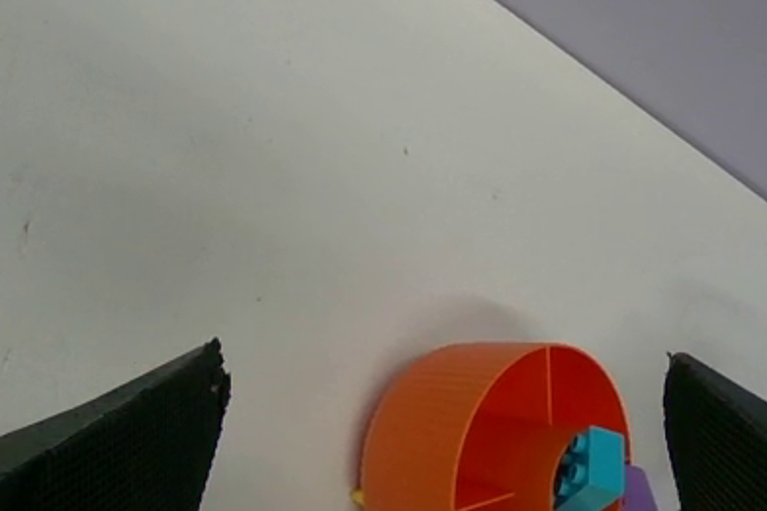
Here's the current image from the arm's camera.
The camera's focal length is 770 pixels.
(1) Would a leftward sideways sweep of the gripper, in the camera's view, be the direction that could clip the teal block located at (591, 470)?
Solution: no
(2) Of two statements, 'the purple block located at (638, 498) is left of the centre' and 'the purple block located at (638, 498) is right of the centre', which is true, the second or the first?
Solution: the second
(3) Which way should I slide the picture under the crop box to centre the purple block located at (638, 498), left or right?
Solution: left
